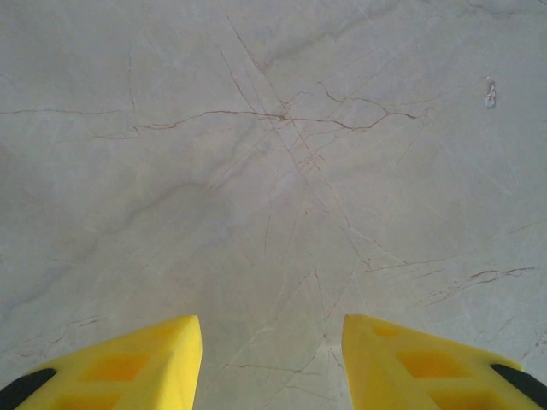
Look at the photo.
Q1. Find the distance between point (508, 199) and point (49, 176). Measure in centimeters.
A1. ~16.6cm

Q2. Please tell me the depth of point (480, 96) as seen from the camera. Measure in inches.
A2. It's about 5.3in away.

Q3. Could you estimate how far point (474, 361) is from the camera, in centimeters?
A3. It's 6.4cm away.

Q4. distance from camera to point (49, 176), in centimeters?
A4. 9.6cm.

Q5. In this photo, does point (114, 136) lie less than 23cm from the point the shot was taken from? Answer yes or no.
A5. yes

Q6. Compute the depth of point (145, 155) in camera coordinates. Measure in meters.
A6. About 0.102m.

